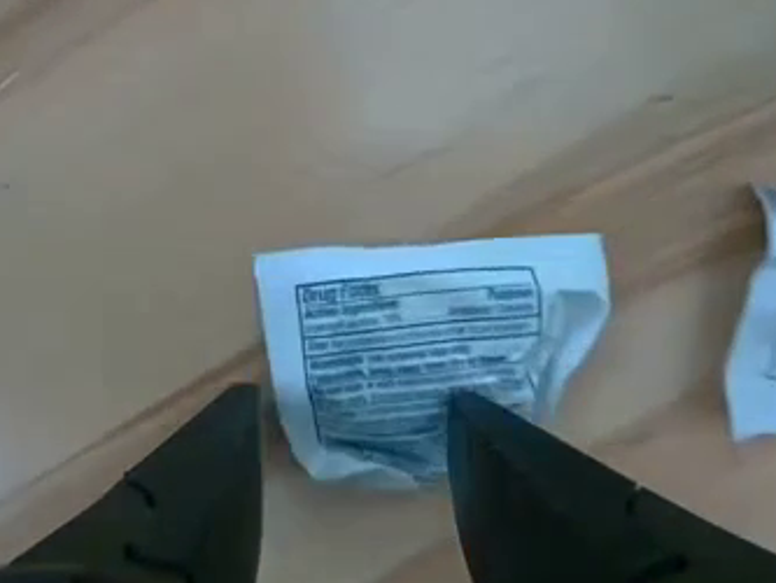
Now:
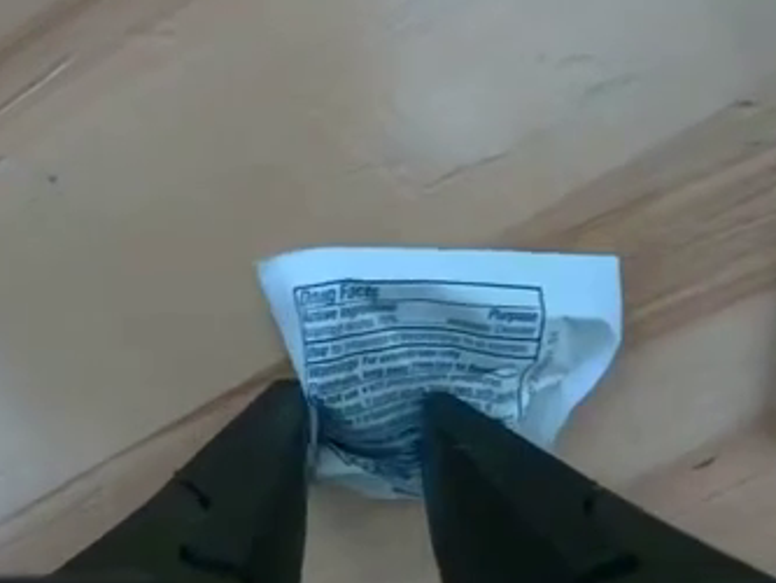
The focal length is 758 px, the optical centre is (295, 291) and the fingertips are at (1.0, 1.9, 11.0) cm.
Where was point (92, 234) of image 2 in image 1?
[52, 236]
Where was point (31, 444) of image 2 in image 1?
out of view
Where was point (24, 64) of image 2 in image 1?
out of view
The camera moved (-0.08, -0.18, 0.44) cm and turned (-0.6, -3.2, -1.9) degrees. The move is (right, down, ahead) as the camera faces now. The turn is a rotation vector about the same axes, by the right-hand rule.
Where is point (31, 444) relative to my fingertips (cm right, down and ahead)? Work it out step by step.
In image 1: out of view, so can't triangulate
Depth by eye ≈ 11.2 cm
Right of the camera = (x − centre x) × depth ÷ focal length = (31 − 295) × 11.2 ÷ 758 = -3.9 cm
Down from the camera = (y − centre y) × depth ÷ focal length = (444 − 291) × 11.2 ÷ 758 = 2.3 cm
From the fingertips = (right, down, depth) − fingertips = (-3.9, 2.3, 11.2) − (1.0, 1.9, 11.0) = (-4.9, 0.4, 0.2) cm
Between the fingers? maybe
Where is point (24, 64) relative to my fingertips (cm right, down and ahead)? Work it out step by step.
In image 1: out of view, so can't triangulate
Depth by eye ≈ 9.9 cm
Right of the camera = (x − centre x) × depth ÷ focal length = (24 − 295) × 9.9 ÷ 758 = -3.5 cm
Down from the camera = (y − centre y) × depth ÷ focal length = (64 − 291) × 9.9 ÷ 758 = -3.0 cm
From the fingertips = (right, down, depth) − fingertips = (-3.5, -3.0, 9.9) − (1.0, 1.9, 11.0) = (-4.5, -4.9, -1.1) cm
Between the fingers? no
